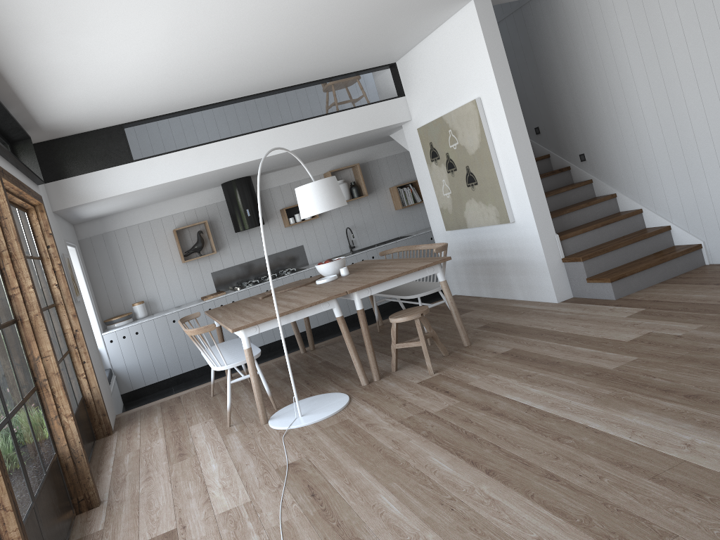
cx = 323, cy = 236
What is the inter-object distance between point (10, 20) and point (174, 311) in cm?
484

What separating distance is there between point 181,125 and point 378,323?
2985 mm

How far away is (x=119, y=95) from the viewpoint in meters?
5.33

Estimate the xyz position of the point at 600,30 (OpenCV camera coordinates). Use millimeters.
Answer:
(2605, -1945, 5862)

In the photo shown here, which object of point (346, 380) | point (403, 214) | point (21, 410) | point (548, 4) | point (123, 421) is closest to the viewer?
point (21, 410)

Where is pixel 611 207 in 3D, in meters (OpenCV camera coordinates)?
(2.87, -0.30, 6.22)

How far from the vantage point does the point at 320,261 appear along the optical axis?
8.85 m

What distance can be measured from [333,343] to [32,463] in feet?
12.7

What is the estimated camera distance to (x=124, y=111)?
19.4 ft

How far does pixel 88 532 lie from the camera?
354 centimetres

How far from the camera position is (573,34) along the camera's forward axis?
20.3 ft

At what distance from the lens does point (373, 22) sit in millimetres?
5368

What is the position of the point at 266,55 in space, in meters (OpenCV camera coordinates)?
(-0.51, -1.58, 5.44)

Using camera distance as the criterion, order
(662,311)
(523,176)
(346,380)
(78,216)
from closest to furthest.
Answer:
(662,311), (346,380), (523,176), (78,216)

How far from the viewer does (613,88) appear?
5914 millimetres

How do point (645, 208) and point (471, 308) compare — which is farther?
point (471, 308)

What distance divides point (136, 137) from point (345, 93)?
238cm

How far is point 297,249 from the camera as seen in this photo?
876 centimetres

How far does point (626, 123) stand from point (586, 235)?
3.75 feet

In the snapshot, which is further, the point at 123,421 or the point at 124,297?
the point at 124,297

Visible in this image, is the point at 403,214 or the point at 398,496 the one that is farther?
the point at 403,214

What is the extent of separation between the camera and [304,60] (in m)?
5.95

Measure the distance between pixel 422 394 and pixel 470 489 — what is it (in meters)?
1.45
